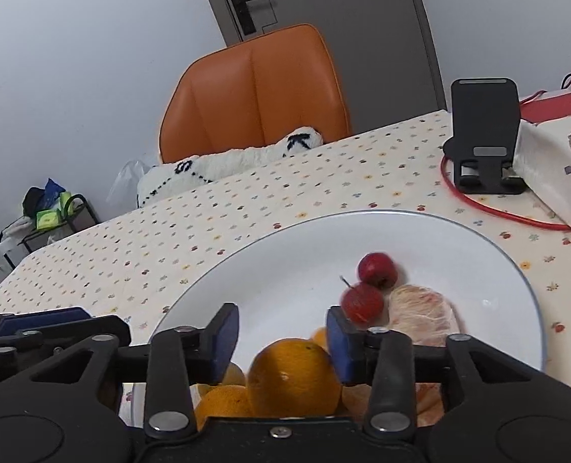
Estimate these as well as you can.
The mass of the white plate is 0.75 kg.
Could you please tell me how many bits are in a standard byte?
Eight bits

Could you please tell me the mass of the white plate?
The mass of the white plate is 0.75 kg.

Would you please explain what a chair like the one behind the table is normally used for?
It is normally used for sitting on.

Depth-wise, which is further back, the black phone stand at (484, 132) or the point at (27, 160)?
point at (27, 160)

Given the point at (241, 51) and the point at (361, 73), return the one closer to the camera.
point at (241, 51)

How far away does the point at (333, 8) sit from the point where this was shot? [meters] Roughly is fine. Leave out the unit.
1.4

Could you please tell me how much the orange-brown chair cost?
I'm sorry, but I can't tell the chair's price from the photo.

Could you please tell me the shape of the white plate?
Round

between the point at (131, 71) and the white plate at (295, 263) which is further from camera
point at (131, 71)

